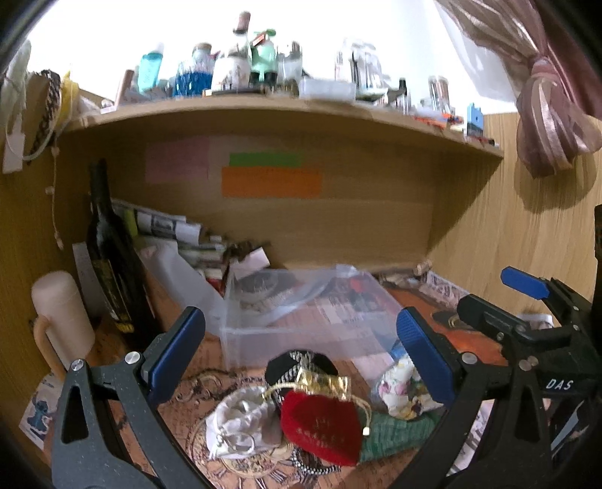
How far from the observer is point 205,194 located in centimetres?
44.1

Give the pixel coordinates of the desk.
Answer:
(113, 346)

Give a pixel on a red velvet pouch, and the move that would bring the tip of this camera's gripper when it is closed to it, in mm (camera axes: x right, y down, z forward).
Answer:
[320,429], offset (17, 124, 18)

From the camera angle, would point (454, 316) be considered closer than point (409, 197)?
Yes

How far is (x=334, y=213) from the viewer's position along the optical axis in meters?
0.505

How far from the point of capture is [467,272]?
0.424 m

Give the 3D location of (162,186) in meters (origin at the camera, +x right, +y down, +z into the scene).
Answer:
(-0.292, -0.119, 0.415)

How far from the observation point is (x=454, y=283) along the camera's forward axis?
0.467 metres

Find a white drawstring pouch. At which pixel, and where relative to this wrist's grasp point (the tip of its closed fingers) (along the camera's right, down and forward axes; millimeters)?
(237, 425), offset (-52, 116, 11)

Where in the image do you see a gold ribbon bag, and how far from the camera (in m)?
[324, 380], 0.183 m

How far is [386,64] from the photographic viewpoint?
16.76 inches

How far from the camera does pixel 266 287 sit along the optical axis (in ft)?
1.392

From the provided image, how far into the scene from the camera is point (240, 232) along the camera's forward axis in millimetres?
480

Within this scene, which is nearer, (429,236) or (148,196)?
(148,196)

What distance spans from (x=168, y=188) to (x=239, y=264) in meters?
0.224

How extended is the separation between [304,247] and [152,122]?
1.289 feet

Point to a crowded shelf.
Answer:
(282, 109)

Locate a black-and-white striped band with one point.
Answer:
(301, 361)

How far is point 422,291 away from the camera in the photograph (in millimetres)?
497

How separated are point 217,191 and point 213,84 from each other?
0.241m

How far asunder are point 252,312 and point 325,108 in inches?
13.48

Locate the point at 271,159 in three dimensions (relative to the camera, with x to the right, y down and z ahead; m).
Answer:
(-0.059, -0.168, 0.446)

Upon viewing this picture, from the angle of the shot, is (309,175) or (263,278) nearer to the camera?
(263,278)
